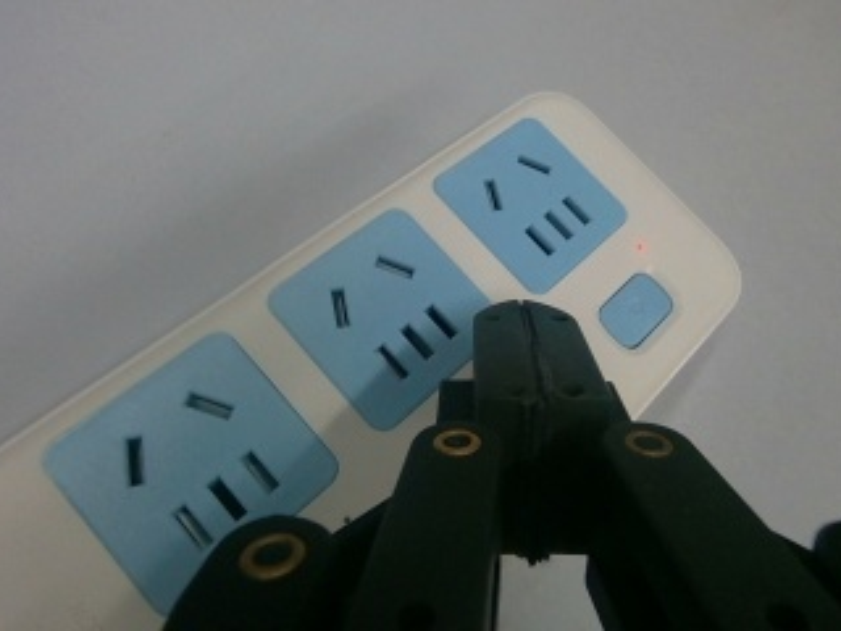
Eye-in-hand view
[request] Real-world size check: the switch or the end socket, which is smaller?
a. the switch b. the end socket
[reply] a
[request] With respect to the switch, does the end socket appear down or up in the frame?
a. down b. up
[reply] b
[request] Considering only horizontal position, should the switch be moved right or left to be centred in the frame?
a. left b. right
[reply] a
